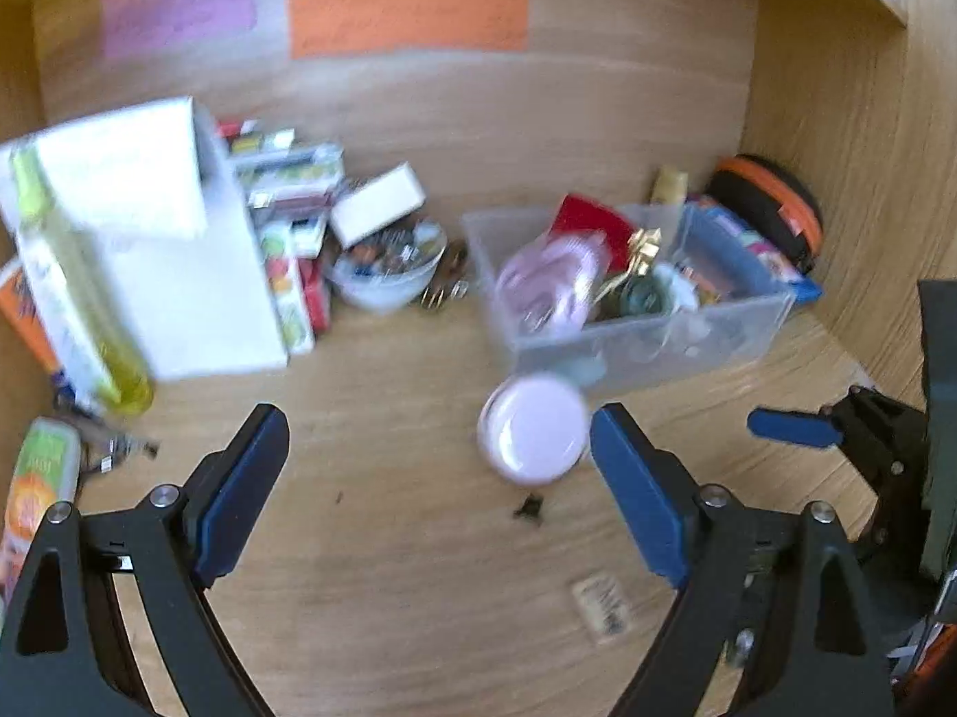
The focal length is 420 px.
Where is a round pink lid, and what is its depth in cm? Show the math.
Location: (533, 427)
Edges: (498, 473), (570, 383)
Apparent size = √((570 − 498)² + (473 − 383)²) = 115 px
Physical size ≈ 6.2 cm
Depth = focal length × physical size ÷ apparent size = 420 × 6.2 ÷ 115 = 22.6 cm
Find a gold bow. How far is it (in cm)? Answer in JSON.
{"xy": [643, 253], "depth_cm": 29.1}
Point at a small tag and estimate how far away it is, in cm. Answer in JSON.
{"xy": [602, 606], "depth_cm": 16.4}
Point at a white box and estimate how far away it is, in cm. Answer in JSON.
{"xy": [379, 206], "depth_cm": 31.6}
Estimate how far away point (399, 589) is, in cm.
18.1
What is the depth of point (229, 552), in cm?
6.7
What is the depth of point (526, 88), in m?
0.354
